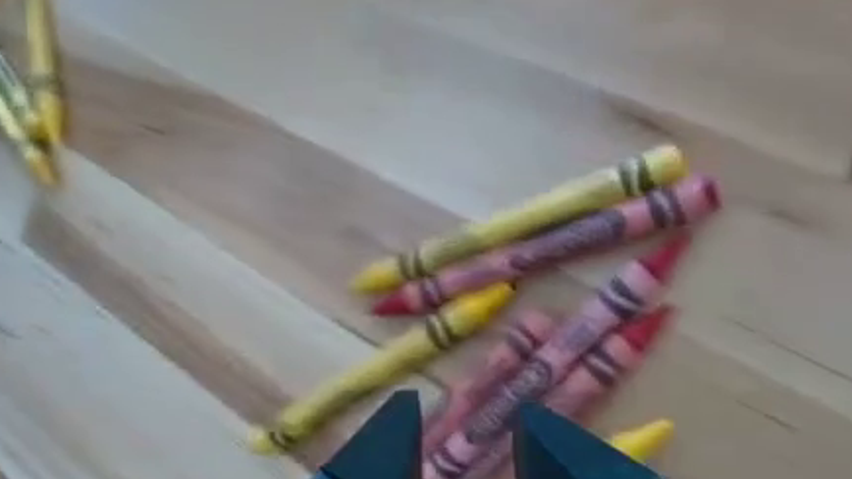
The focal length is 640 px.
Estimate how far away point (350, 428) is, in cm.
18.7
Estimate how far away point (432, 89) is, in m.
0.177
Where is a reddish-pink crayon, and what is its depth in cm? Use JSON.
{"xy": [674, 207], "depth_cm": 14.8}
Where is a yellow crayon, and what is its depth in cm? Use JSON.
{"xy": [460, 320], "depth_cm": 16.9}
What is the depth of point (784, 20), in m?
0.140
